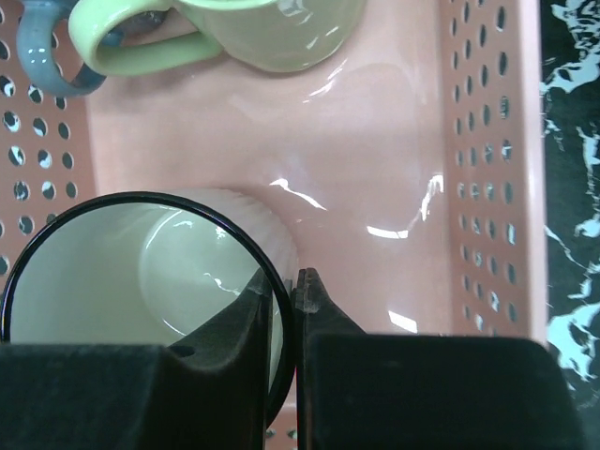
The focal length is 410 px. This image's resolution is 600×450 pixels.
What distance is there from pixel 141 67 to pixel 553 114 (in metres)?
0.201

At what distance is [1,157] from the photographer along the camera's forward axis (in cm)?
16.7

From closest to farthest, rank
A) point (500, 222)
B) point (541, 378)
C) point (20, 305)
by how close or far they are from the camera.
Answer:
point (541, 378), point (20, 305), point (500, 222)

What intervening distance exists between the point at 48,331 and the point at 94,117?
0.135 meters

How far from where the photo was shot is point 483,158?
163 millimetres

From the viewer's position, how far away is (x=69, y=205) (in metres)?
0.206

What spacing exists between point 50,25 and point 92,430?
167 mm

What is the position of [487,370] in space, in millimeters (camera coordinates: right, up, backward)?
(15, -12, -32)

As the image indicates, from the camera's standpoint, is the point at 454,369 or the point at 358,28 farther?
the point at 358,28

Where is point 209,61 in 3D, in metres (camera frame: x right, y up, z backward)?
(-0.047, 0.086, -0.215)

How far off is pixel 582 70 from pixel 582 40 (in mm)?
14

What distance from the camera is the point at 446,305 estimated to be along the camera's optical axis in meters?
0.215

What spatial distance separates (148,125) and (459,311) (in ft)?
0.629

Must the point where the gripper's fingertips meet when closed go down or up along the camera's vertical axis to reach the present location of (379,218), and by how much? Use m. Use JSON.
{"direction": "up", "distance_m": 0.022}

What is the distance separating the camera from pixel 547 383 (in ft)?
0.103

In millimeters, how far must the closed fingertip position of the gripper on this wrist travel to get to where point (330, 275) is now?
75

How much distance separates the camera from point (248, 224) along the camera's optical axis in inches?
5.34

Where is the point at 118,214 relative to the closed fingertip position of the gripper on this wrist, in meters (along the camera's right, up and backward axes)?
(-0.055, 0.023, 0.015)

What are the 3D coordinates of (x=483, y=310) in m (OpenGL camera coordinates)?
(0.080, -0.037, -0.174)

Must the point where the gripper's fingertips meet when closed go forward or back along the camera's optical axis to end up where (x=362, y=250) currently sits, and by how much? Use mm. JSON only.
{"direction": "forward", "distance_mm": 68}

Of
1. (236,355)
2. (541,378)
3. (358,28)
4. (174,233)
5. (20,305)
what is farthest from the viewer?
(358,28)

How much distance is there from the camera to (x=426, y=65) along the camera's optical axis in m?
0.204

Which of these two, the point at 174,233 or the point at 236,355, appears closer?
the point at 236,355

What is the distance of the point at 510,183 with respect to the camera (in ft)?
0.463

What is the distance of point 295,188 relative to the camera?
21.8 centimetres

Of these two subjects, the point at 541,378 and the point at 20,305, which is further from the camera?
the point at 20,305

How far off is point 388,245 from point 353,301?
3.6cm
